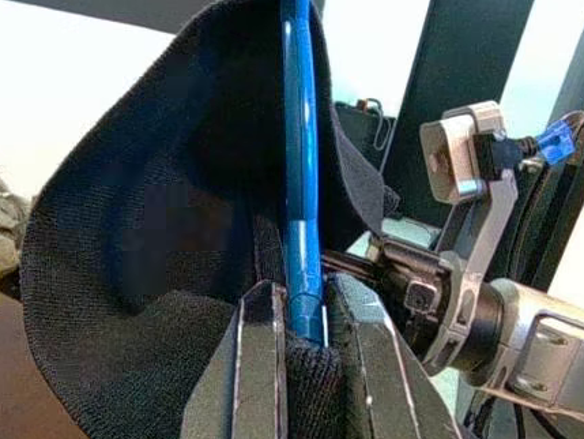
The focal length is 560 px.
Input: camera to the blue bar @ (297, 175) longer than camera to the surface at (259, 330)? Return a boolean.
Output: true
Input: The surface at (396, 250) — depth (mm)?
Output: 246 millimeters
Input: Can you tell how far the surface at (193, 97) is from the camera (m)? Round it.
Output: 0.13 meters
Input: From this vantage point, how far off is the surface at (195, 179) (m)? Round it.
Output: 0.15 meters
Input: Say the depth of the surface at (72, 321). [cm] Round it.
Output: 12 centimeters
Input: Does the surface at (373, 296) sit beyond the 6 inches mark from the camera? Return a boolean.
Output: false
